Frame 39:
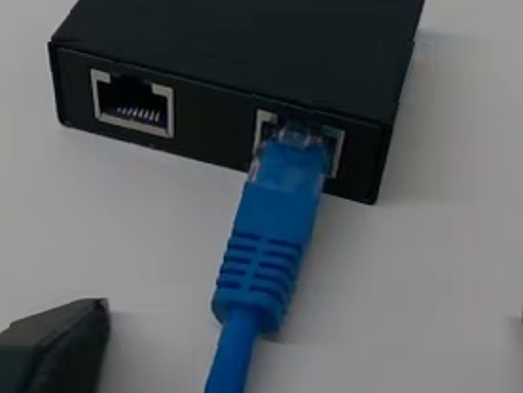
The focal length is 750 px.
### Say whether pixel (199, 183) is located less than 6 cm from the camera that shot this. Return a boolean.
False

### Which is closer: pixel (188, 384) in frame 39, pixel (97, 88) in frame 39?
pixel (188, 384) in frame 39

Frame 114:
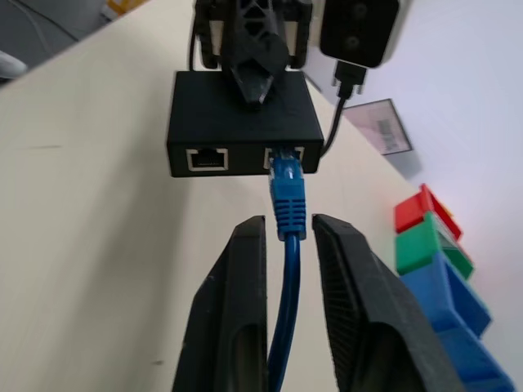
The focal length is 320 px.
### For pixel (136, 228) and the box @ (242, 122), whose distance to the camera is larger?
pixel (136, 228)

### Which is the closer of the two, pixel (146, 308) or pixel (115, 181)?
pixel (146, 308)

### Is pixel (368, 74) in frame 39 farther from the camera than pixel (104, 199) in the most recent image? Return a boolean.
False

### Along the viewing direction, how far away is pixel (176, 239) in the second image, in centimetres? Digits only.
26.1

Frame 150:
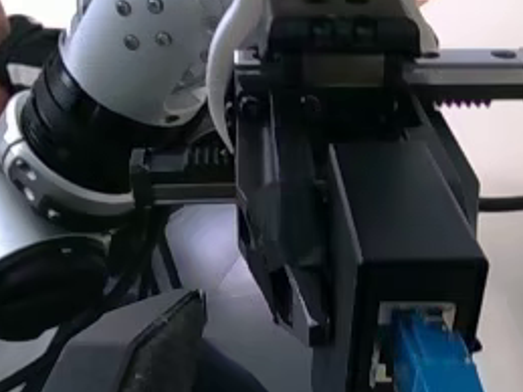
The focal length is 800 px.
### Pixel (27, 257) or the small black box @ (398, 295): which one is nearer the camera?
small black box @ (398, 295)

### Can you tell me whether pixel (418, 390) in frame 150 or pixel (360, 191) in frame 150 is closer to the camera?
pixel (418, 390) in frame 150

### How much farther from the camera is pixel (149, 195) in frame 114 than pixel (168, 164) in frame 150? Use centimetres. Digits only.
4.7

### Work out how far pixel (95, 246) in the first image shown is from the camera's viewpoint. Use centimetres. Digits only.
12.2

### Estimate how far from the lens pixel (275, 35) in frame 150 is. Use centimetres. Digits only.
17.6

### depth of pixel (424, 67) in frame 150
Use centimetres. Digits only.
18.1

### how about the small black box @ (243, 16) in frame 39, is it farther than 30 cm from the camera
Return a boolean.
False

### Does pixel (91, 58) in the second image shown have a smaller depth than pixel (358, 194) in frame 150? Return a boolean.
False

